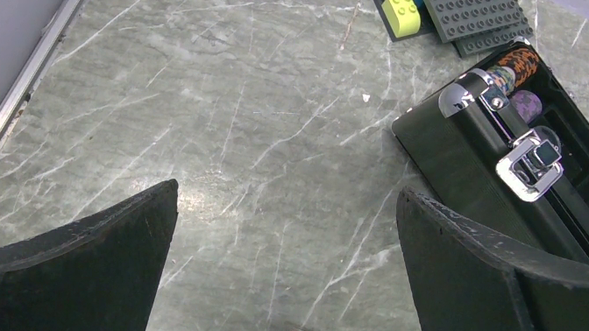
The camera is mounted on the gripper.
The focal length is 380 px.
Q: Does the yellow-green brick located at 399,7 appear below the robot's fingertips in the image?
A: No.
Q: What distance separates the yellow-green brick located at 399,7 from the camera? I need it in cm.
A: 45.8 cm.
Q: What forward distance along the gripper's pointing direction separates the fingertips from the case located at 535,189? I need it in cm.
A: 2.4 cm.
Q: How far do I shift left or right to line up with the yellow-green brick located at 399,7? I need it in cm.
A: Right: 12.1 cm.
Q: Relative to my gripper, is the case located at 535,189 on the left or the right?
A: Right.
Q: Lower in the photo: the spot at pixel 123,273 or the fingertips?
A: The spot at pixel 123,273.
